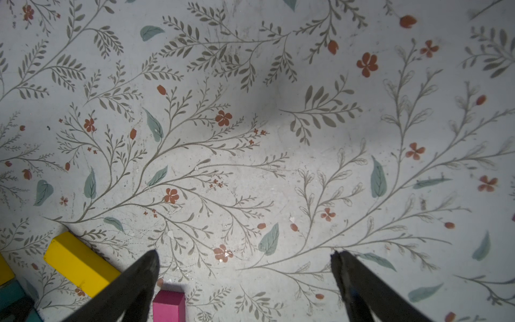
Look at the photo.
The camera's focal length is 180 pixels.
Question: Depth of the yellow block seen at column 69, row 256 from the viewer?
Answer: Around 18.5 cm

